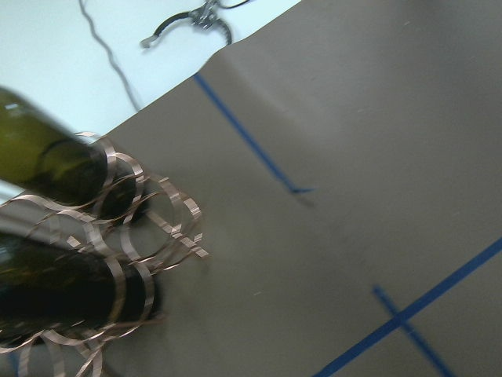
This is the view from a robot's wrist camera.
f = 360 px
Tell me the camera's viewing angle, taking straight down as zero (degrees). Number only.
21
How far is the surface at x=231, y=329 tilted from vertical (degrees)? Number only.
90
